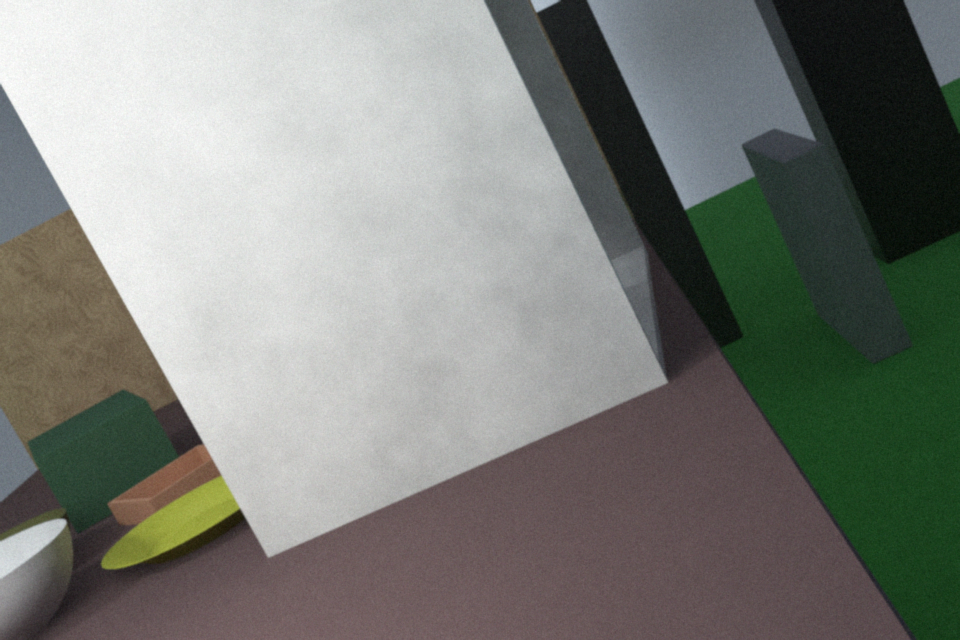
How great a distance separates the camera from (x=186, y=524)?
42.80 inches

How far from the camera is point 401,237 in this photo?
32.30 inches

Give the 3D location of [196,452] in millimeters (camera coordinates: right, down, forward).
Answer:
(-295, 138, 1295)

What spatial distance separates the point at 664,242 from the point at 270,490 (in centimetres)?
260.0

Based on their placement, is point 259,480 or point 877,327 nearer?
point 259,480

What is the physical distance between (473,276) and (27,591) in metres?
0.435

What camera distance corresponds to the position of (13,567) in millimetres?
1081

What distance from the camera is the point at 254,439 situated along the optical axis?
86.6 cm

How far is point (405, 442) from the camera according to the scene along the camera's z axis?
0.856 meters

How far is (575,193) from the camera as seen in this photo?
80.2 centimetres

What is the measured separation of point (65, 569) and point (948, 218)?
291.5cm

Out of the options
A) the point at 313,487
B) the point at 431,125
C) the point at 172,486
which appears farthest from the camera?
the point at 172,486

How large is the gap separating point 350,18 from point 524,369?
0.837 feet

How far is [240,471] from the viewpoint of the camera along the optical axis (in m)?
0.873

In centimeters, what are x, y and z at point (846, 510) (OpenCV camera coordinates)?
(64.5, 33.5, 218.8)

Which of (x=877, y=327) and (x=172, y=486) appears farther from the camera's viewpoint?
(x=877, y=327)

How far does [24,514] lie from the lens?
62.54 inches
